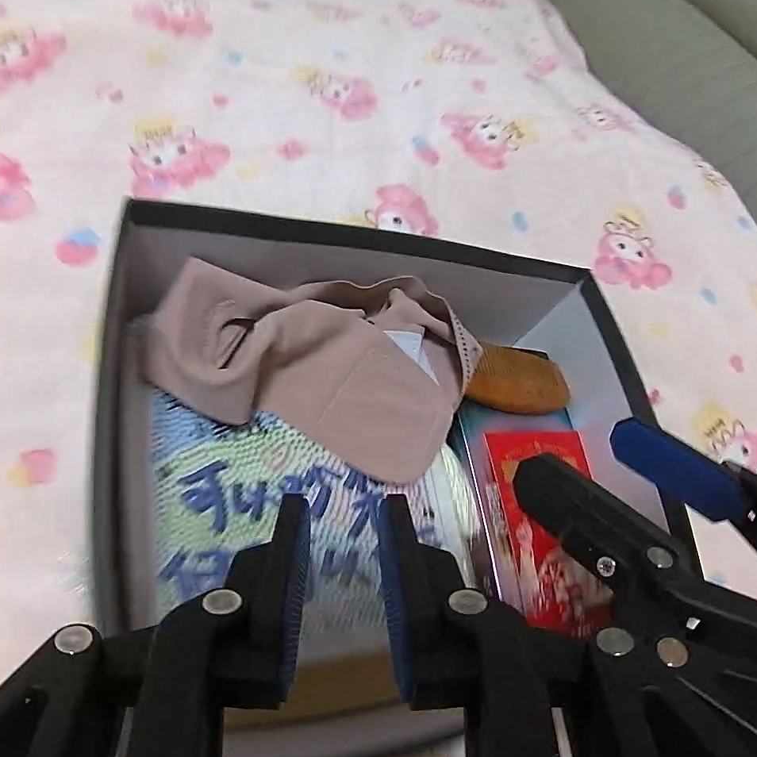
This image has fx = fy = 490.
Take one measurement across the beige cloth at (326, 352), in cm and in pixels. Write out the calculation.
Actual size ≈ 16.9 cm
Opposite edges: (166, 294), (459, 401)
Size in the image = √((459 − 166)² + (401 − 294)²) = 312 px
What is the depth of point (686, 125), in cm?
56.9
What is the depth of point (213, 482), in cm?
22.4
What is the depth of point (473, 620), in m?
0.071
